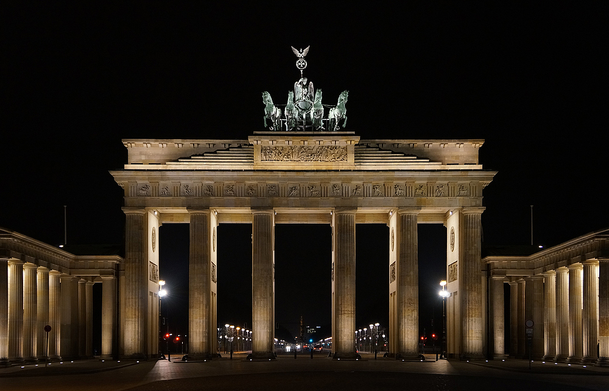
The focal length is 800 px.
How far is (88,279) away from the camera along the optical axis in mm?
67062

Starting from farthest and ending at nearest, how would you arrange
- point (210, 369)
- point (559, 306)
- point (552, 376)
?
point (559, 306) → point (210, 369) → point (552, 376)

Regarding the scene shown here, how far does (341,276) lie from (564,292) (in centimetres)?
1696

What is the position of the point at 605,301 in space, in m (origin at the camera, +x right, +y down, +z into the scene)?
(18.49, 6.49, 49.34)

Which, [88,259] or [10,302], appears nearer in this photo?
[10,302]

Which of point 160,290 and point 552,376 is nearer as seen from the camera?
point 552,376

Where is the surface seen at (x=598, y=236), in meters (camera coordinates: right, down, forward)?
(18.24, 2.51, 49.78)

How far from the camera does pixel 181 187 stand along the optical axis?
64375 mm

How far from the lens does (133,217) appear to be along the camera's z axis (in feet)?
210

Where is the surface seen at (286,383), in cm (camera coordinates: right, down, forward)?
(-77, 806, 3438)

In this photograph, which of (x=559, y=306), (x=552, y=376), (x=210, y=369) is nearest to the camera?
(x=552, y=376)

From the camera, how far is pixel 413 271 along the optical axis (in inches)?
2530

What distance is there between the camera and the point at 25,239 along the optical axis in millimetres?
53156

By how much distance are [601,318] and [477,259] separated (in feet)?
51.7

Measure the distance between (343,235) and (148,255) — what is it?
625 inches

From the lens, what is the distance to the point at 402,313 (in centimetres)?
6378

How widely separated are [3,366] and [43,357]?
891cm

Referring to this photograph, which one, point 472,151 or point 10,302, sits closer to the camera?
point 10,302

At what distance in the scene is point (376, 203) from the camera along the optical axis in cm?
6456

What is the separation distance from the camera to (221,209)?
2601 inches

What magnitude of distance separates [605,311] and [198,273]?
30857 millimetres

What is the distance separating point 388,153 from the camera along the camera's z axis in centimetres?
6594

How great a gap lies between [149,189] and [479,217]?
1045 inches
